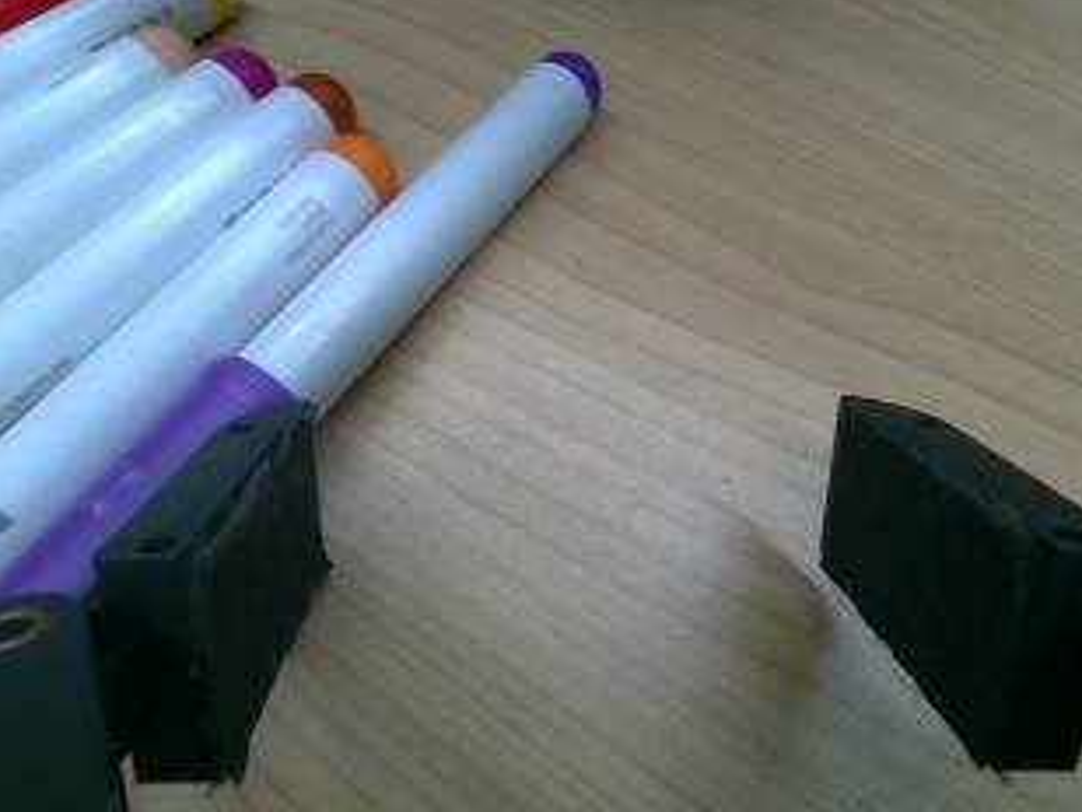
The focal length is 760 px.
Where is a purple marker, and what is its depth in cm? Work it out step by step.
Pixel: (337, 323)
Edges: (276, 319), (343, 390)
Size in the image = √((343 − 276)² + (390 − 319)²) = 98 px
True size ≈ 1.4 cm
Distance = focal length × true size / size in the image = 760 × 1.4 / 98 = 10.9 cm
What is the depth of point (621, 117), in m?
0.155
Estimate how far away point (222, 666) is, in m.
0.061
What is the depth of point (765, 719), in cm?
9.8
